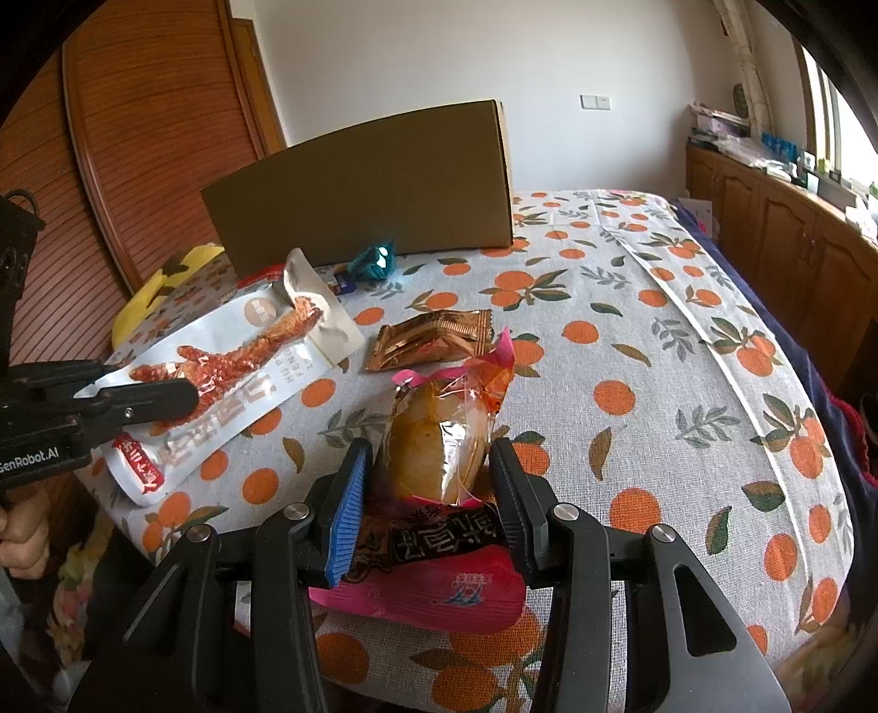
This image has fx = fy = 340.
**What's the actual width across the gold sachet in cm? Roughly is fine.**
3 cm

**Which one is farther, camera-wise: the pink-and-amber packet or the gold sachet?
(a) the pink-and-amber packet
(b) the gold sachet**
b

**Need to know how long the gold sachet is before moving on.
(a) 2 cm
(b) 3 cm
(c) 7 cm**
c

